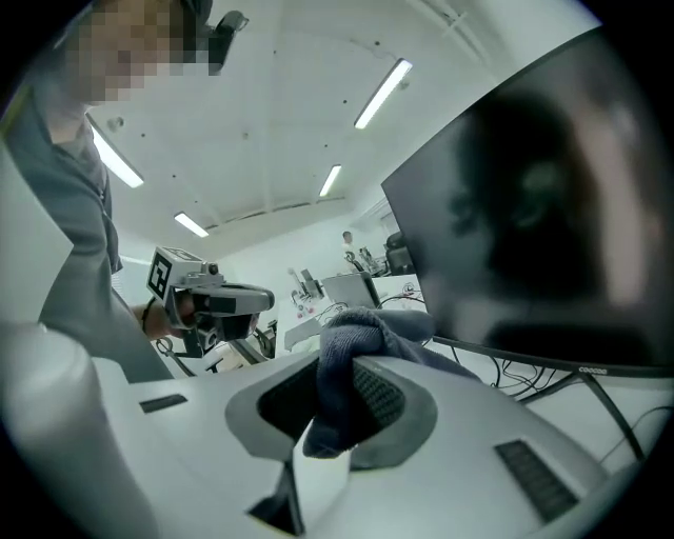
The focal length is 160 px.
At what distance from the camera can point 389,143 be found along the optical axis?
9.355 feet

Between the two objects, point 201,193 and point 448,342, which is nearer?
point 448,342

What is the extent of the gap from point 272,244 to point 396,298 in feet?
12.930

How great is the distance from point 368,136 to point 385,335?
3.899 meters

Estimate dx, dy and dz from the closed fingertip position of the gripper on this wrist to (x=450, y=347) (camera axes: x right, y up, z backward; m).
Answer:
(0.335, -0.177, -0.271)

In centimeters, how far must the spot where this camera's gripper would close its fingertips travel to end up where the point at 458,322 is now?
27.8

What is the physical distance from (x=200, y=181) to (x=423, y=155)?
11.600 feet

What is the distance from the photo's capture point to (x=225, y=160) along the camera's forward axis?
2053 mm

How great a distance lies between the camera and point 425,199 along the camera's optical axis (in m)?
0.233

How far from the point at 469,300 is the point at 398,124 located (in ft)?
12.551

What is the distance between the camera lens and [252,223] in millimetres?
4027

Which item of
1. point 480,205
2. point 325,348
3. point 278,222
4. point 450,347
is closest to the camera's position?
point 325,348

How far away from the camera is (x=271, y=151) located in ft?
7.695

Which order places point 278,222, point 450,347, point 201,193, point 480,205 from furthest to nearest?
point 278,222
point 201,193
point 450,347
point 480,205

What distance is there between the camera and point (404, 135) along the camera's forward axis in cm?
246.4

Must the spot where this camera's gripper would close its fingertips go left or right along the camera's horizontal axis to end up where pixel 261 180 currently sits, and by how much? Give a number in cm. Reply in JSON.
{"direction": "left", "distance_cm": 159.7}

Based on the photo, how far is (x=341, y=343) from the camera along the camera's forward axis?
0.094 metres

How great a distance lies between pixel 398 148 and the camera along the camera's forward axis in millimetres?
2754

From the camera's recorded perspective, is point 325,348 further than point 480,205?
No

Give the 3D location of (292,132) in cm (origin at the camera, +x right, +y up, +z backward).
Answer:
(-74.5, 227.9, -212.9)

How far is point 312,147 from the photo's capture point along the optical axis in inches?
105.43

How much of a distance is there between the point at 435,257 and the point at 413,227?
68 mm

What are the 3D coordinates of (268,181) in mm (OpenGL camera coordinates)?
(-1527, 1932, -3119)

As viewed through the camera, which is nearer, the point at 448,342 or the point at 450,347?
the point at 448,342

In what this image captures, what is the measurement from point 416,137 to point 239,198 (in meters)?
3.920

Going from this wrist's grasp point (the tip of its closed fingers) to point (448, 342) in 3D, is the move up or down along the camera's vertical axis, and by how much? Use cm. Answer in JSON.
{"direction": "down", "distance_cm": 10.2}

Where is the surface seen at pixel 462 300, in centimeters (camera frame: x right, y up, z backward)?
(21.6, -5.5, -23.0)
